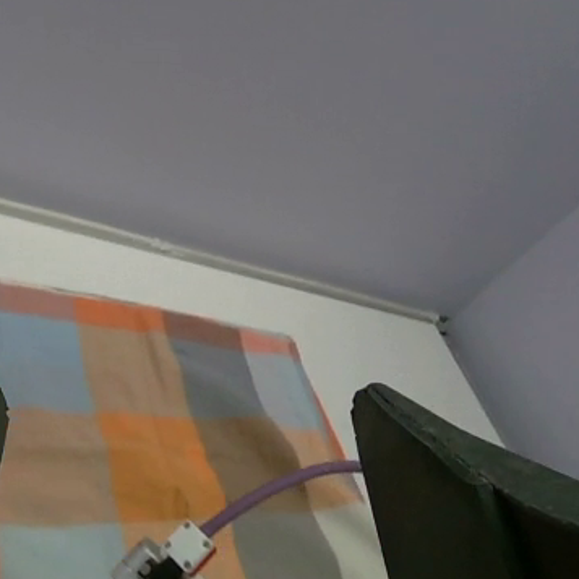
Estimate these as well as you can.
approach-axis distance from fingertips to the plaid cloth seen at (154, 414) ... 22.2 cm
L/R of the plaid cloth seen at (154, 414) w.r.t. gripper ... Left
